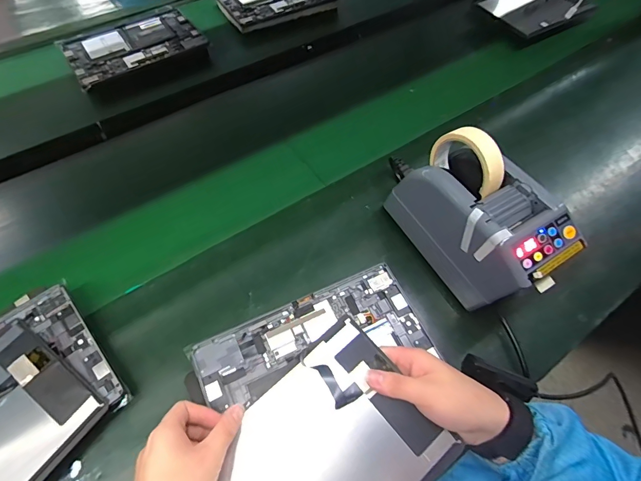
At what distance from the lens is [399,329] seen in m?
0.431

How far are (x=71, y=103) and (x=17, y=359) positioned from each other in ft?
1.692

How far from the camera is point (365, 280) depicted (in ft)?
1.506

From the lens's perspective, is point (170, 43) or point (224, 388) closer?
point (224, 388)

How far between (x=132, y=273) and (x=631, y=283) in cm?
78.3

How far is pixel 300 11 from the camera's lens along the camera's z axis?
84.0cm

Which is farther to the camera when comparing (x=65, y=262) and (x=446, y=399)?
(x=65, y=262)

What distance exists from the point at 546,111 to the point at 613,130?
123 mm

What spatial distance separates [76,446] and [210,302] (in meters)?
0.206

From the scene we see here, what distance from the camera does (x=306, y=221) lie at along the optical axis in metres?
0.546

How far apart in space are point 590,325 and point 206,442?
50.0 centimetres

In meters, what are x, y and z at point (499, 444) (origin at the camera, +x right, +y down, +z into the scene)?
(0.163, 0.185, 0.330)

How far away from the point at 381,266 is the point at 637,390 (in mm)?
1259

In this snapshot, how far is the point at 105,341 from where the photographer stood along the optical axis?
0.451 meters

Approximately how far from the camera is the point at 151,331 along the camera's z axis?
0.460 metres

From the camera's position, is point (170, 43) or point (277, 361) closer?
point (277, 361)

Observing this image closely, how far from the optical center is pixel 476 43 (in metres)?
0.872

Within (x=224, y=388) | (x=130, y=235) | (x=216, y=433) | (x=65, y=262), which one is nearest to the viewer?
(x=216, y=433)

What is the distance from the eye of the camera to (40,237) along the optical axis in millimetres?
549

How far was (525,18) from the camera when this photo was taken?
904 mm

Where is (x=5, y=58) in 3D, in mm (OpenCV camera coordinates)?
(-616, -355, 710)

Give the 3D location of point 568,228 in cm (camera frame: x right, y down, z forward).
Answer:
(27.8, -1.3, 40.6)

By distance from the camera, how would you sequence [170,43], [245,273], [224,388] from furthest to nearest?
[170,43] > [245,273] > [224,388]
